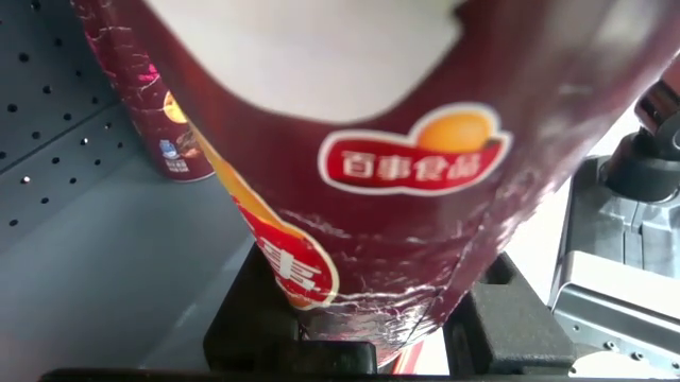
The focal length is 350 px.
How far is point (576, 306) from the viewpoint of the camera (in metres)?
0.367

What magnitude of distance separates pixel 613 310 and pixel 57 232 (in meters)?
0.506

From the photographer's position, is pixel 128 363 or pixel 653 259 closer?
pixel 128 363

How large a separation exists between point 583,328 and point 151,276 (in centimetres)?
41.6

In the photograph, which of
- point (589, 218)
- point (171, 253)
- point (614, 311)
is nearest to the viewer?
point (171, 253)

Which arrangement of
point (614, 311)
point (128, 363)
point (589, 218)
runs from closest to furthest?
point (128, 363) → point (614, 311) → point (589, 218)

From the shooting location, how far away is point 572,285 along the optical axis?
36.8cm

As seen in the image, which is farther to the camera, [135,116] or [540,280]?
[540,280]

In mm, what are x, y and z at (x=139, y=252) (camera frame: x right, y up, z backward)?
(-146, -41, -253)

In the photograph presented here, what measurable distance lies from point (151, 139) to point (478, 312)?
0.857ft

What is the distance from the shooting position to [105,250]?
0.817 ft

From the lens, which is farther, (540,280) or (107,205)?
(540,280)

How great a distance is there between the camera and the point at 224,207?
0.290m

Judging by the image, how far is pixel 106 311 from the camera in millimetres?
223

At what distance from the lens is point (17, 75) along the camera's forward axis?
0.215 metres

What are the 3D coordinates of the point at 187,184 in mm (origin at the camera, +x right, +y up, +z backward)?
(-131, 10, -299)

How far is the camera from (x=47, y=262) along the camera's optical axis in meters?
0.237

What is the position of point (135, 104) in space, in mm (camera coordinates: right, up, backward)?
(-137, 61, -231)

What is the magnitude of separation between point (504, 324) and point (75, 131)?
11.94 inches

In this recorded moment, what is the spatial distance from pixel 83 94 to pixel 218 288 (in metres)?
0.173

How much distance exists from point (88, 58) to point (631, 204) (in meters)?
0.575

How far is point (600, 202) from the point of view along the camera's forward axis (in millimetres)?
436

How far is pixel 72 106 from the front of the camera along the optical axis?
0.248m
